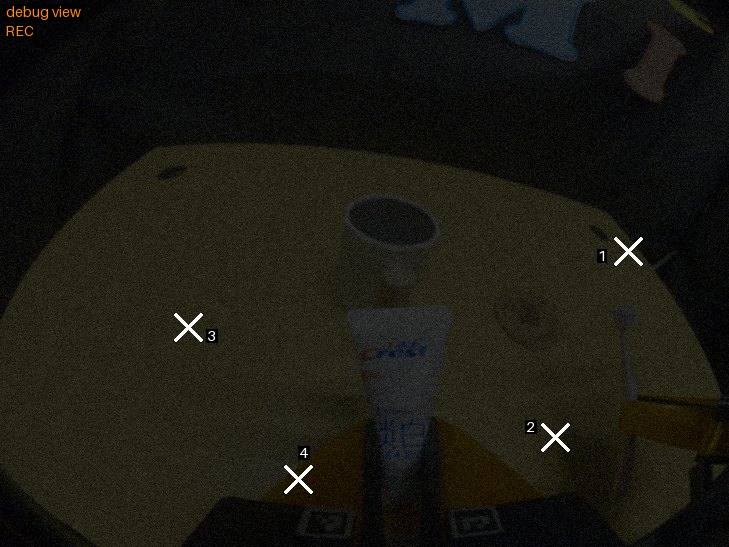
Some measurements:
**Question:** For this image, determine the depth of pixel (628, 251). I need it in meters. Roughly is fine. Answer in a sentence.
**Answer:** Seen from the camera, pixel (628, 251) lies at a depth of 0.55 metres.

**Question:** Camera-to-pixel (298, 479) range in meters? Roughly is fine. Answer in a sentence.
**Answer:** Pixel (298, 479) appears at a camera distance of 0.09 metres.

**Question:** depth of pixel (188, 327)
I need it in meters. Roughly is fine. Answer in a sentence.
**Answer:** In camera coordinates, pixel (188, 327) has a depth of 0.27 metres.

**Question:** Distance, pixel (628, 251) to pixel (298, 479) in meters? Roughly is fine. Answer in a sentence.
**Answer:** Pixel (628, 251) and pixel (298, 479) sit about 0.81 metres from each other.

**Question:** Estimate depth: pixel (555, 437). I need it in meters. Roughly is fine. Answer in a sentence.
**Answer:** From the viewpoint of this photo, pixel (555, 437) is 0.22 metres away.

